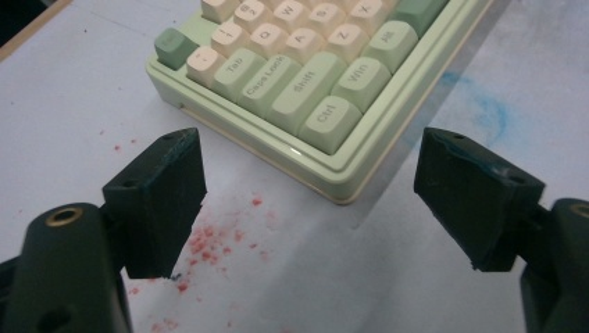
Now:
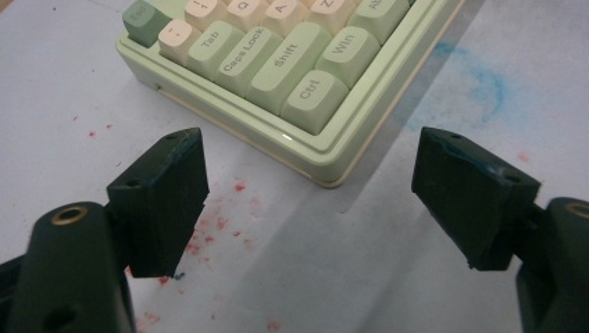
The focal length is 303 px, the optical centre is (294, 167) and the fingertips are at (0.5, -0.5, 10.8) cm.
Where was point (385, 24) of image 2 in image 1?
[396, 55]
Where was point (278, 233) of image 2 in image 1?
[293, 246]
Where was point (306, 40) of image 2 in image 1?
[323, 68]
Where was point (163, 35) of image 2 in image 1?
[191, 60]
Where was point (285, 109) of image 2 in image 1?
[303, 130]
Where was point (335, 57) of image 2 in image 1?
[350, 85]
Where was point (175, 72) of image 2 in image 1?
[200, 93]
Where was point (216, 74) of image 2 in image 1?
[238, 96]
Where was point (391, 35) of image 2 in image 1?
[401, 65]
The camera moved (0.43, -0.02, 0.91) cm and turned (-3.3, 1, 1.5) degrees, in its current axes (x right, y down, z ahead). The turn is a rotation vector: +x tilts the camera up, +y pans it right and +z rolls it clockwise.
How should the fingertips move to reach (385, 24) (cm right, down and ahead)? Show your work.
Match in image 1: (396, 55)
Lens distortion: small
Without the rotation = (396, 55) rotated by (3.3, -1, -1.5) degrees = (389, 33)
Parallax in y = 33 - 24 = 9 px, too small to triangulate
Depth by eye ≈ 11.8 cm
Right of the camera = (x - centre x) · depth / focal length = (385 - 294) · 11.8 / 303 = 3.5 cm
Down from the camera = (y - centre y) · depth / focal length = (24 - 167) · 11.8 / 303 = -5.6 cm
Offset = (right, down, depth) - fingertips = (3.5, -5.6, 11.8) - (0.5, -0.5, 10.8) = (3.0, -5.1, 1.0) cm
Is that point where the fingertips would close? no
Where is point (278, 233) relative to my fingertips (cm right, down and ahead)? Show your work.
Match in image 1: (293, 246)
Lens distortion: small, but the point shifts too little to triangulate reliably
Depth by eye ≈ 12.2 cm
Right of the camera = (x - centre x) · depth / focal length = (278 - 294) · 12.2 / 303 = -0.6 cm
Down from the camera = (y - centre y) · depth / focal length = (233 - 167) · 12.2 / 303 = 2.7 cm
Offset = (right, down, depth) - fingertips = (-0.6, 2.7, 12.2) - (0.5, -0.5, 10.8) = (-1.1, 3.2, 1.4) cm
Is that point where the fingertips would close? no
